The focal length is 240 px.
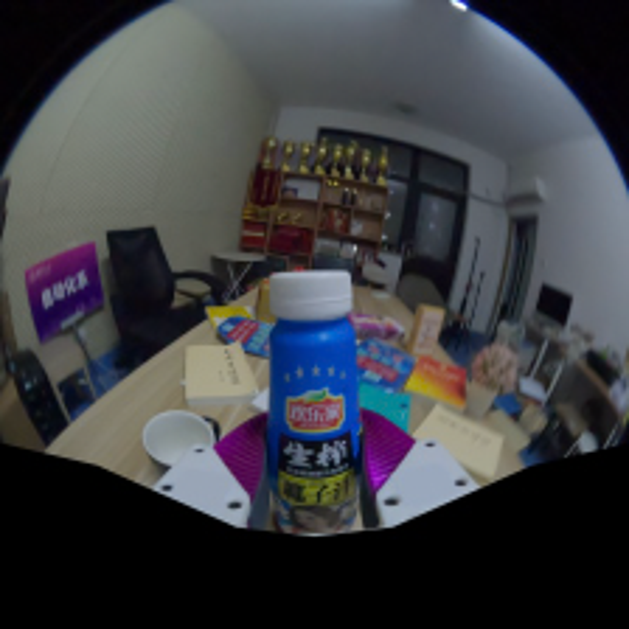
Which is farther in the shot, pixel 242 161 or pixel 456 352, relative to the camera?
pixel 456 352

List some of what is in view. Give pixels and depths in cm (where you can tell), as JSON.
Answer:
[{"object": "long wooden table", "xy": [127, 408], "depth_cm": 29.6}, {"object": "purple sign", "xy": [63, 287]}, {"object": "white cup", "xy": [178, 436], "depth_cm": 21.7}, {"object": "blue bottle", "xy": [313, 394], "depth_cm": 9.1}, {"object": "black office chair", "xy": [141, 268], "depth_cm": 114.3}]

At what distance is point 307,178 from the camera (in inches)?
113.29

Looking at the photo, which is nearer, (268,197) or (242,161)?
(242,161)

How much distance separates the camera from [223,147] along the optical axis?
74.76 inches

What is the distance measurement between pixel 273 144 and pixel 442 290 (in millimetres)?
3177

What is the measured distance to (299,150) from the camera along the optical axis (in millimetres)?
2765

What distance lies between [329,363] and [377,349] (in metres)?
0.605

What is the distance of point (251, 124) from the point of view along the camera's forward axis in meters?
2.196

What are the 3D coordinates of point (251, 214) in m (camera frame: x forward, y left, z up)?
(2.931, 0.840, 1.275)

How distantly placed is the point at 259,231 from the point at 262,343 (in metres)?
2.739

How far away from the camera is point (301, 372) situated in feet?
0.297

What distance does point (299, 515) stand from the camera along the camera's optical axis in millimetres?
99

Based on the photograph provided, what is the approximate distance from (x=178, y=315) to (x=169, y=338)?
312mm

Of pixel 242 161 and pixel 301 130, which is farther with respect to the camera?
pixel 301 130

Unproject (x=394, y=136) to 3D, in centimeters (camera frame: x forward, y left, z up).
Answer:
(267.7, -112.0, 252.5)

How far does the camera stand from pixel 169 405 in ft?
1.125

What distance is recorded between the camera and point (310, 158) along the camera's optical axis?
9.153 feet
